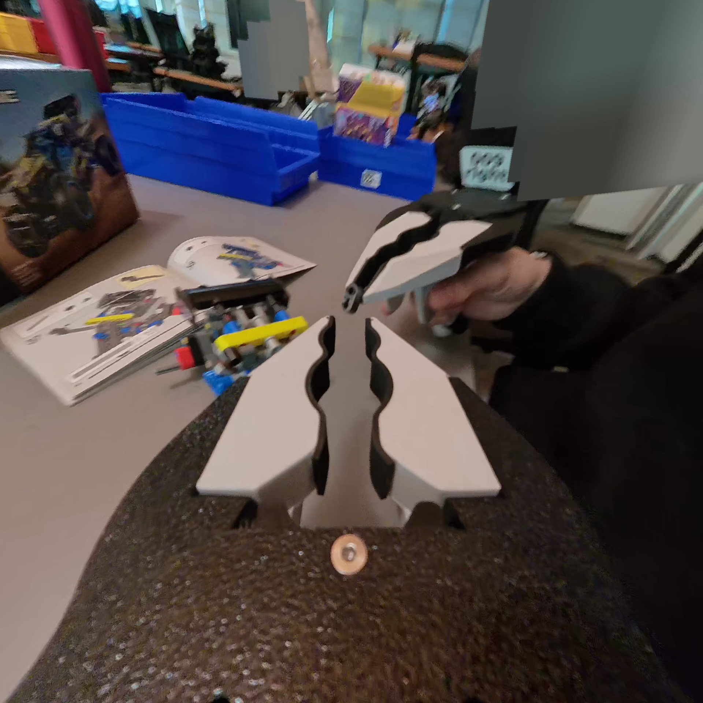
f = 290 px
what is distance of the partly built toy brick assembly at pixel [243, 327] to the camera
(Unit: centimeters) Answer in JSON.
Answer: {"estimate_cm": 17.6}
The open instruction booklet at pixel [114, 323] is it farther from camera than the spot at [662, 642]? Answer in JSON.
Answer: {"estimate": true}
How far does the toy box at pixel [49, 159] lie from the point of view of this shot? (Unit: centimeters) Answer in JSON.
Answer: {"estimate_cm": 25.5}
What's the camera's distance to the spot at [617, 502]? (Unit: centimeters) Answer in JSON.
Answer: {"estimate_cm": 16.3}
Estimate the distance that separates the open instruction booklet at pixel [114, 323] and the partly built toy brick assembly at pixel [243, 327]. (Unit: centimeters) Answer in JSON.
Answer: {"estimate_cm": 13.3}
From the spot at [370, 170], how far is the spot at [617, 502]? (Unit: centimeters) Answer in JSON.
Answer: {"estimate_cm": 73.7}
